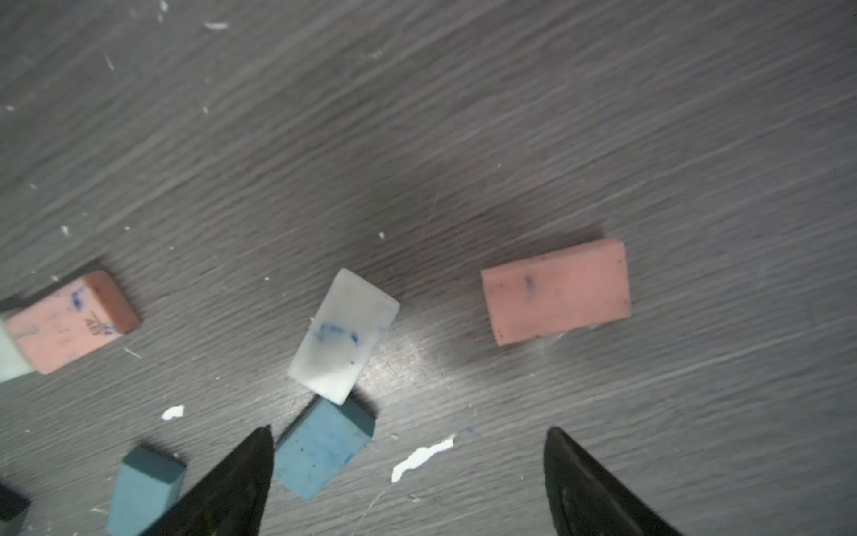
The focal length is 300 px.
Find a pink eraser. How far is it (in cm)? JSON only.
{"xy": [556, 293], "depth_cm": 9.9}
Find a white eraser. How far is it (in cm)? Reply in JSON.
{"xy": [345, 334], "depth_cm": 11.0}
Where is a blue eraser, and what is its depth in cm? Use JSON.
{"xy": [322, 448], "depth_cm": 12.2}
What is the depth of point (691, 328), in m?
0.106
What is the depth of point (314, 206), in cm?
10.7
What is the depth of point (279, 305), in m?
0.118
